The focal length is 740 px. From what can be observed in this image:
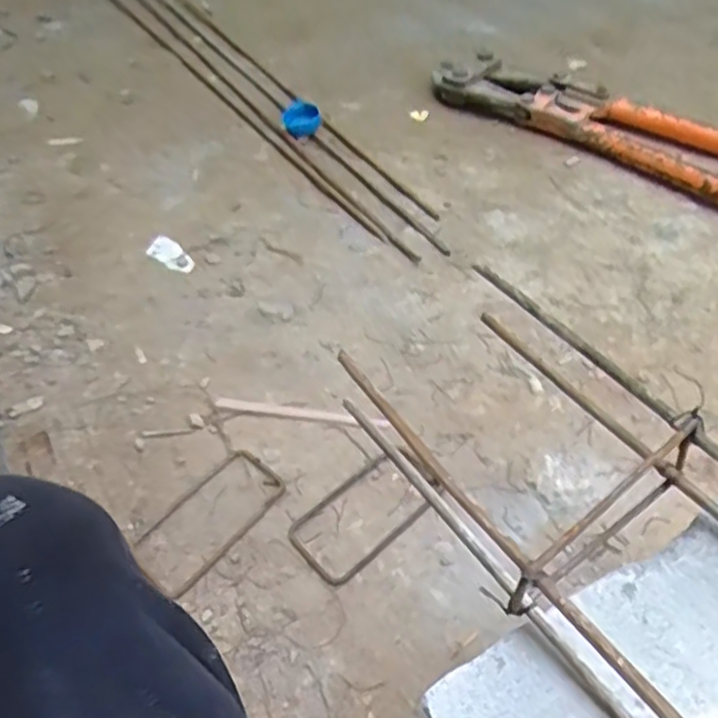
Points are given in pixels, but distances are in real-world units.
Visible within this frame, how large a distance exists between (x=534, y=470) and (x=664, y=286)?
0.302 metres

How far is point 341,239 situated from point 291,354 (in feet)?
0.629

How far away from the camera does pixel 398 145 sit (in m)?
1.067

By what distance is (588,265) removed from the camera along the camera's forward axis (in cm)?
86.1

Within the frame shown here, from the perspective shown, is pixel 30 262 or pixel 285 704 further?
pixel 30 262

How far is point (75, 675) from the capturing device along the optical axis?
0.817 ft

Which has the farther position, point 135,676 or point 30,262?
point 30,262

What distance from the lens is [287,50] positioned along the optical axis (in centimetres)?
121.7

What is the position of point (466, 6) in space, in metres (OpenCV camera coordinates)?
(0.210, -0.688, 1.435)

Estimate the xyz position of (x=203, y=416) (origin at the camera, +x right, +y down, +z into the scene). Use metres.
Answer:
(-0.160, 0.059, 0.756)

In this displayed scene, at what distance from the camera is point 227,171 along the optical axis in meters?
1.016

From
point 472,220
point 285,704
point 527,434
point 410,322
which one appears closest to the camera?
point 285,704

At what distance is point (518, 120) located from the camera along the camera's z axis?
1035mm

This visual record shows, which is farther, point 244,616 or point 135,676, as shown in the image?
point 244,616

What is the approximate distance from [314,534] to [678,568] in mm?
327

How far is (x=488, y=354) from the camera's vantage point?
2.594 ft

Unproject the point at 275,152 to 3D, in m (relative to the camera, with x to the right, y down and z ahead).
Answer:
(-0.118, -0.292, 1.040)

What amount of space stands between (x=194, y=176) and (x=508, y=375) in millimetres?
523

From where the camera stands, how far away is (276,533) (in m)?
0.677

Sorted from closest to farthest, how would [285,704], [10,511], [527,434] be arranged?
[10,511], [285,704], [527,434]

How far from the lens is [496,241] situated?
2.930ft

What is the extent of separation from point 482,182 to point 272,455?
18.83 inches

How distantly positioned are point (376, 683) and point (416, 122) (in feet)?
2.637
